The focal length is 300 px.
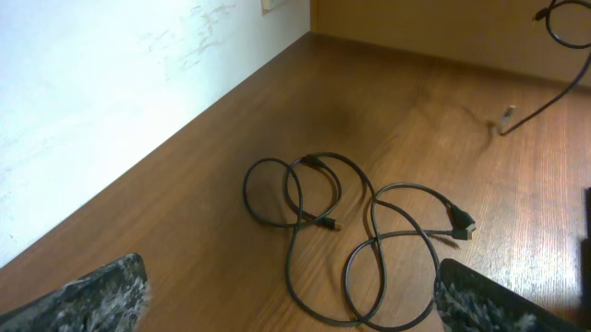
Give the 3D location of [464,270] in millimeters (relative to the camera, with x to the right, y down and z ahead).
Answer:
(47, 29, 83)

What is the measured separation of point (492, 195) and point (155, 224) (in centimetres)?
56.6

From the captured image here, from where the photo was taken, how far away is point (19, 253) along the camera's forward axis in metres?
0.469

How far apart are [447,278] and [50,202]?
0.593m

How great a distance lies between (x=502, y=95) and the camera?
2.274 feet

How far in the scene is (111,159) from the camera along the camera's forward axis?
1.799ft

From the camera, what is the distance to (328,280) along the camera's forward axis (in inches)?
16.37

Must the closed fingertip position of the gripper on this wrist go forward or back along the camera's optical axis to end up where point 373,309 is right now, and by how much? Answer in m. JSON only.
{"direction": "forward", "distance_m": 0.288}

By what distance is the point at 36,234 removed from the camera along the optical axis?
48.0 centimetres

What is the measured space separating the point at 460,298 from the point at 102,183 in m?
0.619

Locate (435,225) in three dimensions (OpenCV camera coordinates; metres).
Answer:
(0.218, 0.092, 0.466)

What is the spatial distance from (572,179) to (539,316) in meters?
0.625

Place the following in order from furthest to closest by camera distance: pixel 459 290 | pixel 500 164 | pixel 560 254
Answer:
pixel 500 164
pixel 560 254
pixel 459 290

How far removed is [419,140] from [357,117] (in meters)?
0.139

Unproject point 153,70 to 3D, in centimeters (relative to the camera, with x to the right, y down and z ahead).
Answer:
(-26.8, -18.1, 56.0)

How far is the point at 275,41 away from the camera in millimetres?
856

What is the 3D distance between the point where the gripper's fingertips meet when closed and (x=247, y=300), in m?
0.347

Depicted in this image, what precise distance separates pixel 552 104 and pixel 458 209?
1.373ft

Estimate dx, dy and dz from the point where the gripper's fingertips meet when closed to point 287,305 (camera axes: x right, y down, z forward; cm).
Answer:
(-1.0, 15.0, 30.0)

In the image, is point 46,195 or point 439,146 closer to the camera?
point 46,195

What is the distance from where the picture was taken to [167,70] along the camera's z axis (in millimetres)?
586

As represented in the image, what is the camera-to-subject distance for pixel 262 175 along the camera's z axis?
21.96 inches

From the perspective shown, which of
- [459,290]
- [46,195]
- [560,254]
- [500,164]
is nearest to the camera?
[459,290]

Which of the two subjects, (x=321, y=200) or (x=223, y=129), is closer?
(x=321, y=200)

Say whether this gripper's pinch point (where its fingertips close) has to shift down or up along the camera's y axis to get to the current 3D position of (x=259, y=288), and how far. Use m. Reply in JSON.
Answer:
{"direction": "down", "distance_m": 0.134}

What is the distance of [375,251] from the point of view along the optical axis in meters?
0.442
